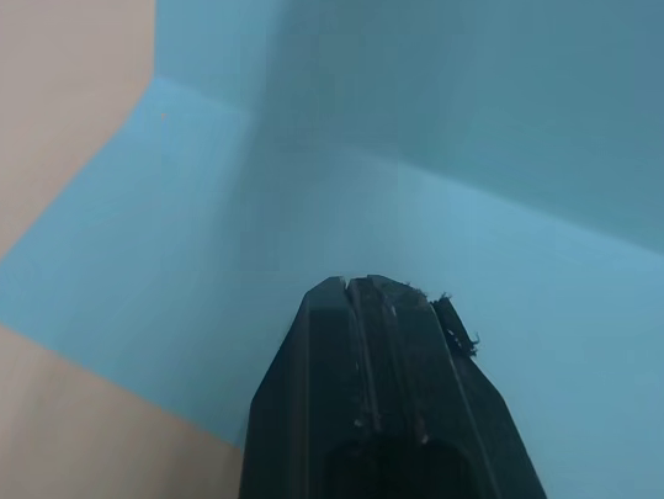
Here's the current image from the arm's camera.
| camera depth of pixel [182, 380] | 9 centimetres |
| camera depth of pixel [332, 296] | 8 centimetres |
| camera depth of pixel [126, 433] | 8 centimetres |
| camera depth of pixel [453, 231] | 11 centimetres |
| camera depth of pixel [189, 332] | 9 centimetres |
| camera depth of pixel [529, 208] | 11 centimetres |
